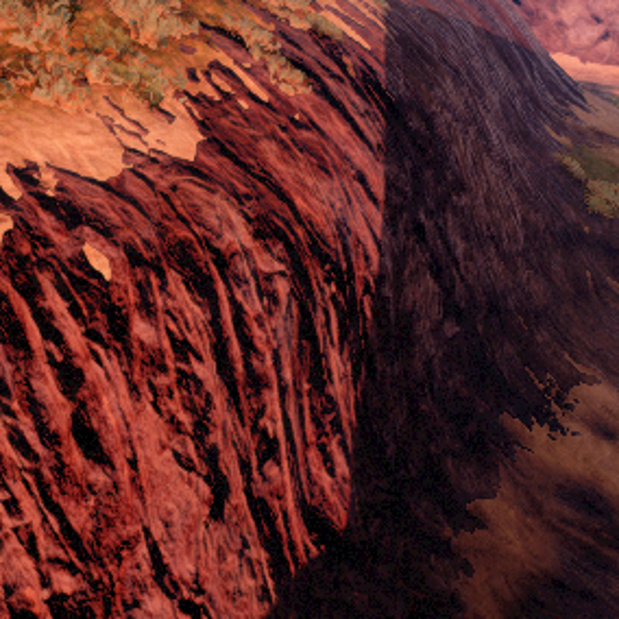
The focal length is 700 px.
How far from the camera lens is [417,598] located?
7.94 meters

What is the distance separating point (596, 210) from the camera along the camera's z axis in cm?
1638

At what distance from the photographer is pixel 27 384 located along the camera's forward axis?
4.51 m

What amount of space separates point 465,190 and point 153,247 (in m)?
7.55

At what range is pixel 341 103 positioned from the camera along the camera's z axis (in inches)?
359

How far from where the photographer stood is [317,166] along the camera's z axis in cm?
788

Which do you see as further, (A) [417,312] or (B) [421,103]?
(B) [421,103]

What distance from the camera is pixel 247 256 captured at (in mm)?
6210

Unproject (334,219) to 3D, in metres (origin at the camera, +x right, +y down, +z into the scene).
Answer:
(0.23, -1.02, 7.75)

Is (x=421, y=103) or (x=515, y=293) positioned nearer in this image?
(x=421, y=103)

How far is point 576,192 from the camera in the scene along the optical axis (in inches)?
651

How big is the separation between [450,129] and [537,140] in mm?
5974

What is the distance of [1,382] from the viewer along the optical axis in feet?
14.4

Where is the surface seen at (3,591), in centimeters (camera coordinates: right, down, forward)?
(-198, 181, 438)

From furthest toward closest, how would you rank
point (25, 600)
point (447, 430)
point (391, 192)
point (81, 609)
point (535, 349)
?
1. point (535, 349)
2. point (447, 430)
3. point (391, 192)
4. point (81, 609)
5. point (25, 600)

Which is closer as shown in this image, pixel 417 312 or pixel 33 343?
pixel 33 343

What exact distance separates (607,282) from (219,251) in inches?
468

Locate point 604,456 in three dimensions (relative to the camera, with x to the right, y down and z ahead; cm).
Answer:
(409, 203, 1138)

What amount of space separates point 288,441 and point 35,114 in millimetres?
3801

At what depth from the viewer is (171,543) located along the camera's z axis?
546cm

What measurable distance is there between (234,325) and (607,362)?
9.53 meters

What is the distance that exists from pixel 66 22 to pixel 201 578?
18.2ft

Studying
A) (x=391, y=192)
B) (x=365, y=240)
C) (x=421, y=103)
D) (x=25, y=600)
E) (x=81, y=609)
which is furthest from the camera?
(x=421, y=103)
